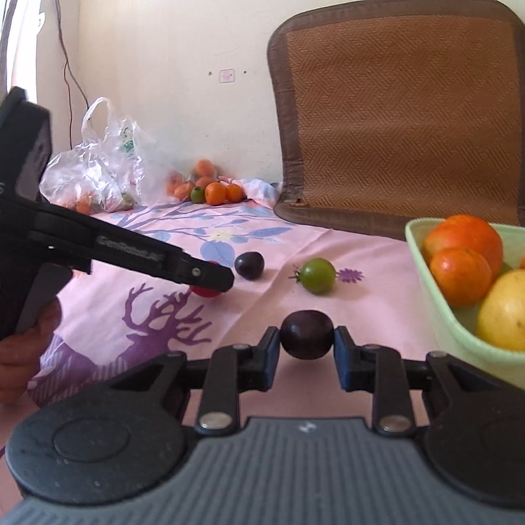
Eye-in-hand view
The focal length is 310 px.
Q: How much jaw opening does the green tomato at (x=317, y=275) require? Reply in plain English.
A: 1.1 in wide.
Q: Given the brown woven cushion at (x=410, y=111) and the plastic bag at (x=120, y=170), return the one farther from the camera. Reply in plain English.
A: Probably the plastic bag.
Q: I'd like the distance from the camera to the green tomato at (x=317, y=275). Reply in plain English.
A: It's about 9.3 in away.
